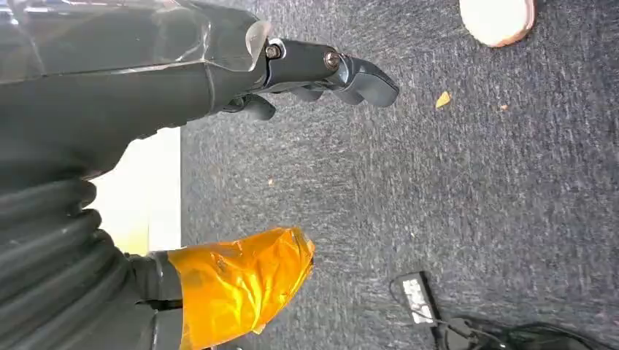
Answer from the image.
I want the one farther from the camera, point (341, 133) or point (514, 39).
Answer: point (341, 133)
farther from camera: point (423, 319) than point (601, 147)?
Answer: Yes
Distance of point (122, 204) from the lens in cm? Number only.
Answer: 116.4
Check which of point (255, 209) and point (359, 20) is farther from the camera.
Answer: point (255, 209)
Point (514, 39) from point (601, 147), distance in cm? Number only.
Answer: 24.3
